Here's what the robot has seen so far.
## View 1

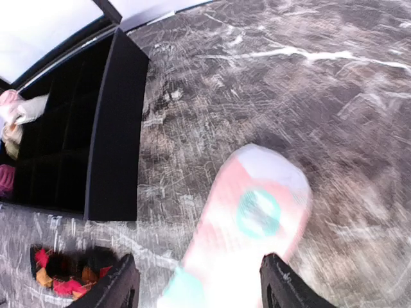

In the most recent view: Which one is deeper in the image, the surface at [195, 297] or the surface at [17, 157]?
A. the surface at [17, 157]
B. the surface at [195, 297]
A.
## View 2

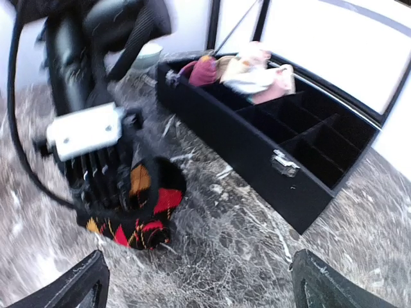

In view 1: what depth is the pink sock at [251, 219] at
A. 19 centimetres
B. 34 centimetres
A.
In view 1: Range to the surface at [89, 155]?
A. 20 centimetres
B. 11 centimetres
A.
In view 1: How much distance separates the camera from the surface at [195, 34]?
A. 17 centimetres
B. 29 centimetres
B.
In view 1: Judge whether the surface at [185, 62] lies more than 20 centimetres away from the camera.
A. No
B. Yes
B.
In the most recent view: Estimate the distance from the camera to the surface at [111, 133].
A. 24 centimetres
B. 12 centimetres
B.
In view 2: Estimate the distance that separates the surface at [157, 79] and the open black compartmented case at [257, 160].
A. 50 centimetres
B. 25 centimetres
B.
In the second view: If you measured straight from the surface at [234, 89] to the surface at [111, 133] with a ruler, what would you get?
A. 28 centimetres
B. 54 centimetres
A.
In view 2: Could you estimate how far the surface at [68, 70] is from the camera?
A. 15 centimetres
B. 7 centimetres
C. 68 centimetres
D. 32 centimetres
A.
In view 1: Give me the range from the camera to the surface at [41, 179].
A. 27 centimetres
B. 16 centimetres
A.
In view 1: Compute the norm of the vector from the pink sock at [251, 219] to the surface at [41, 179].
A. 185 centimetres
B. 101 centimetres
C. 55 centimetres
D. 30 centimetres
D.
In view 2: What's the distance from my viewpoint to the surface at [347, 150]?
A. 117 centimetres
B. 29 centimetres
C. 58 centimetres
B.
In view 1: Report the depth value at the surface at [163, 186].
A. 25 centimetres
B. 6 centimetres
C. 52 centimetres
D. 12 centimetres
A.
